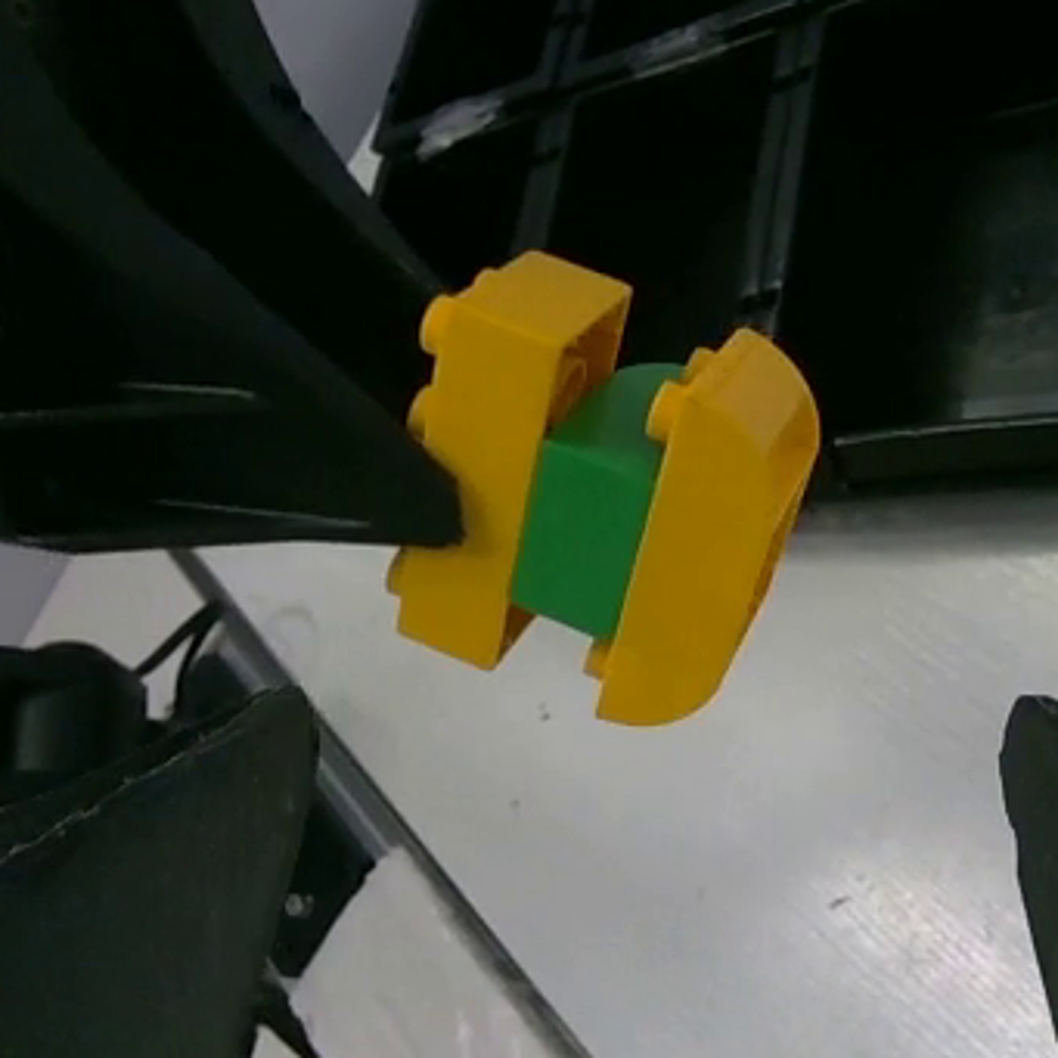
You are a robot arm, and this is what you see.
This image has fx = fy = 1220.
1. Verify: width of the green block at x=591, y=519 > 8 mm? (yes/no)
yes
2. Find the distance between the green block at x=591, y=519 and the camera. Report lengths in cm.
18
